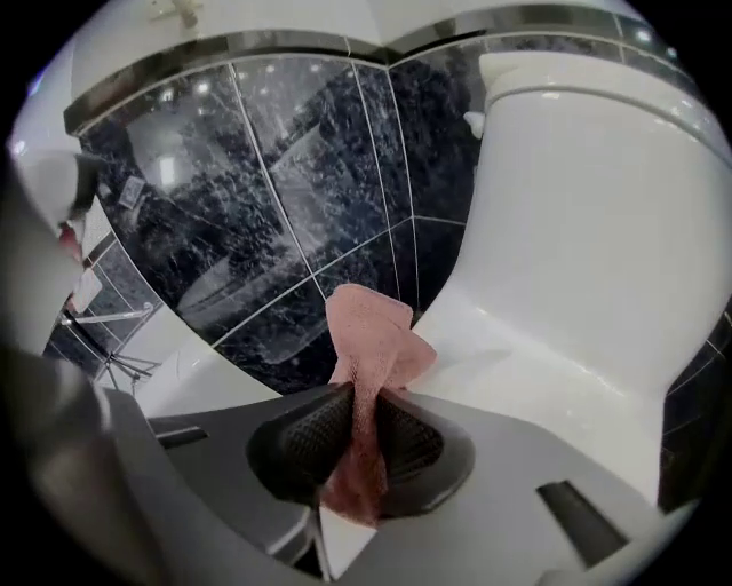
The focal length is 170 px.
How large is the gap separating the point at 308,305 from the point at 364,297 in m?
0.25

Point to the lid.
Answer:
(606,86)

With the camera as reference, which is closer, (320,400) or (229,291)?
(320,400)

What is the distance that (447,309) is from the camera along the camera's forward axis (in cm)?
24.0

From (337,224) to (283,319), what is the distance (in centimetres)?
21.7

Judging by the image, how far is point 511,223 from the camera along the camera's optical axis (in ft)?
0.50

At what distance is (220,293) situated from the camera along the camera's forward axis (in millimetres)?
222

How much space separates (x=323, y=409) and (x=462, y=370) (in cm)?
14.8

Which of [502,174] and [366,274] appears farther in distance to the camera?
[366,274]

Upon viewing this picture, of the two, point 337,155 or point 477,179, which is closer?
point 477,179

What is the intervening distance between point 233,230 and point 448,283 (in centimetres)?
35.2

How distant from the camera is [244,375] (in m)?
0.30

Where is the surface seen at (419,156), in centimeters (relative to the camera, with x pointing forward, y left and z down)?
(33.8, -12.2, -33.8)

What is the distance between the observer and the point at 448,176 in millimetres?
324

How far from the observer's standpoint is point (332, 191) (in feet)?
0.94

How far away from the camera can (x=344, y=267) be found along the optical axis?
37.7cm

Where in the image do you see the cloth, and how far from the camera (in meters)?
[368, 343], 0.116 meters

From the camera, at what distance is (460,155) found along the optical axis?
27.3 cm

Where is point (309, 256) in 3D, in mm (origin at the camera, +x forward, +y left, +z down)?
(310, 110, -75)
